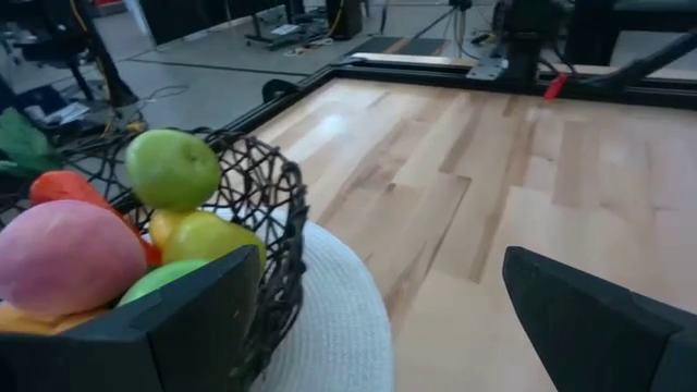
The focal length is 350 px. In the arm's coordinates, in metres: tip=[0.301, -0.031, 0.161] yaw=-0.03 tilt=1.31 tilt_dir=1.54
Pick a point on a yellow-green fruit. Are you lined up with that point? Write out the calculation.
Yellow-green fruit: at (207, 237)
Where the gripper would land if it went straight down: below the image
Error right in the image ≈ -0.130 m
Error up in the image ≈ 0.139 m
Image right, in the arm's axes = (cos(yaw), sin(yaw)) = (cos(-0.03), sin(-0.03)) = (1.000, -0.030)
Image up, in the arm's axes = (-sin(yaw), cos(yaw)) = (0.030, 1.000)
Move = error right × image right + error up × image up = -0.130 × (1.000, -0.030) + 0.139 × (0.030, 1.000) = (-0.126, 0.143) m
New position = tip + move = (0.301, -0.031) + (-0.126, 0.143) = (0.175, 0.112) m
Distance to move = √((-0.126)² + 0.143²) = 0.191 m
Lined up (within 0.02 m)? 0.191 ≥ 0.02, so no
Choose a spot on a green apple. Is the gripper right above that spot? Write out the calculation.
Green apple: at (172, 167)
Where the gripper would land if it went straight down: below the image
Error right in the image ≈ -0.174 m
Error up in the image ≈ 0.198 m
Image right, in the arm's axes = (cos(yaw), sin(yaw)) = (cos(-0.03), sin(-0.03)) = (1.000, -0.030)
Image up, in the arm's axes = (-sin(yaw), cos(yaw)) = (0.030, 1.000)
Move = error right × image right + error up × image up = -0.174 × (1.000, -0.030) + 0.198 × (0.030, 1.000) = (-0.168, 0.203) m
New position = tip + move = (0.301, -0.031) + (-0.168, 0.203) = (0.133, 0.172) m
Distance to move = √((-0.168)² + 0.203²) = 0.264 m
Lined up (within 0.02 m)? 0.264 ≥ 0.02, so no
